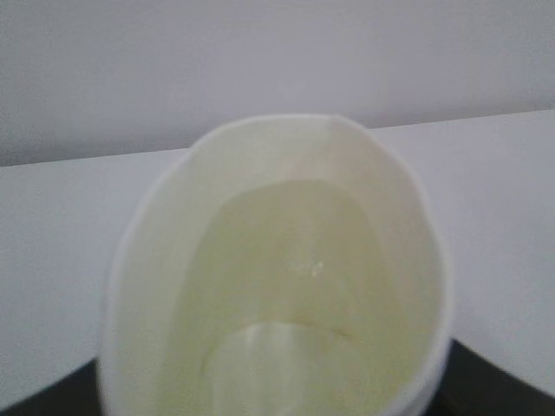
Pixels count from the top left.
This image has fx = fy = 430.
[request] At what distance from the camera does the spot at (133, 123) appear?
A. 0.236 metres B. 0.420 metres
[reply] B
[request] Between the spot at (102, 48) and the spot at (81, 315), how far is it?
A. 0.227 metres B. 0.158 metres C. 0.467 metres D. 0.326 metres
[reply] A
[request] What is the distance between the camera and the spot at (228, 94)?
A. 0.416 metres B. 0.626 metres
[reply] A
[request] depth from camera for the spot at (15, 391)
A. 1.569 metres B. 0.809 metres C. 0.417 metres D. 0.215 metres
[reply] D
